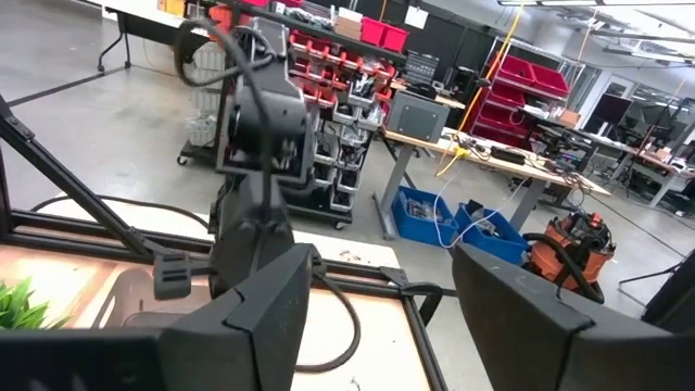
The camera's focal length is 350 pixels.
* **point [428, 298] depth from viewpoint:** 2.5 feet
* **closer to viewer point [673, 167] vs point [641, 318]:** point [641, 318]
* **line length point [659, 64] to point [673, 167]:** 4.8 feet
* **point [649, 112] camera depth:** 15.9 feet
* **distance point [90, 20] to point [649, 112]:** 26.8 feet
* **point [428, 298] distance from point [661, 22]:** 19.6 feet
